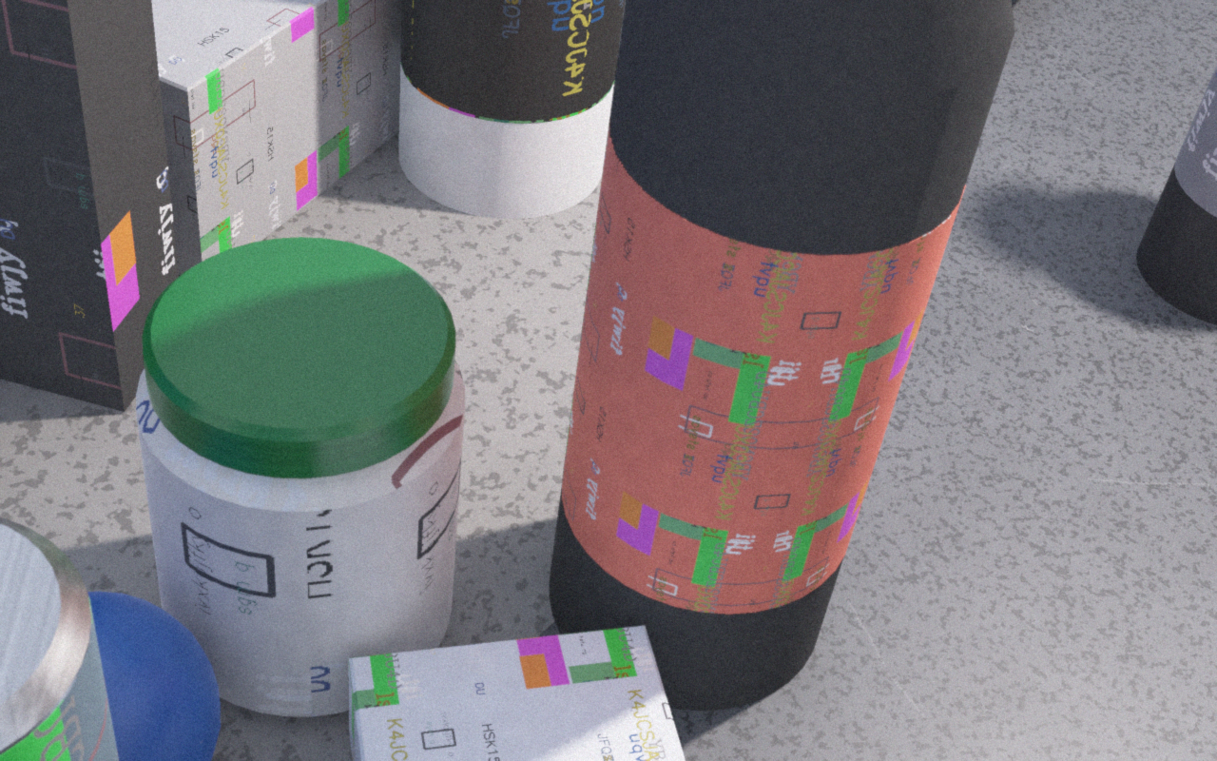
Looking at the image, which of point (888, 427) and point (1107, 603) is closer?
point (1107, 603)

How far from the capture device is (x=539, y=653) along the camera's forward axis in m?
0.368

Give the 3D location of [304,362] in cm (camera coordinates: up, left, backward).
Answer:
(0.4, 6.6, -33.2)

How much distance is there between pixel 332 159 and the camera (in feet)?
1.771

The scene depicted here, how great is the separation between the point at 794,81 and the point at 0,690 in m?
0.164

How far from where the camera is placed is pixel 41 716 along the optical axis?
227 millimetres

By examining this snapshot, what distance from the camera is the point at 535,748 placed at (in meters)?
0.349

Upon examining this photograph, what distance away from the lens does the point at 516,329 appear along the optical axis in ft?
1.645

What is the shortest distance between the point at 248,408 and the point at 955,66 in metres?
0.157

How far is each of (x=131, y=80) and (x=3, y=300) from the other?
0.257ft

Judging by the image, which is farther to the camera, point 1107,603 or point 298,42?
point 298,42

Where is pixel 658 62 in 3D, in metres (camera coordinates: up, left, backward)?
(0.060, -0.009, -0.289)

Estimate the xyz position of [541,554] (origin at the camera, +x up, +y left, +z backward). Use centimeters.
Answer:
(-4.9, 1.9, -43.2)

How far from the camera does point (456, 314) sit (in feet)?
1.653

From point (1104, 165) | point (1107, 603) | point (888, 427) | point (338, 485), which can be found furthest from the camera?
point (1104, 165)

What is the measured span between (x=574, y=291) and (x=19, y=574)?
29.6cm

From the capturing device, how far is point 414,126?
1.763ft

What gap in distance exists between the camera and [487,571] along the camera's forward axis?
0.425m

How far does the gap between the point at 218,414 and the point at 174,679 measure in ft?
0.198

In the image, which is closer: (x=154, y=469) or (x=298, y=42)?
(x=154, y=469)

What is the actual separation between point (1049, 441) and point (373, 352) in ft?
0.811

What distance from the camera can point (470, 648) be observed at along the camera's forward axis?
0.367 m

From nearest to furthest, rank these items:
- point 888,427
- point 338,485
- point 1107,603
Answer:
point 338,485, point 1107,603, point 888,427
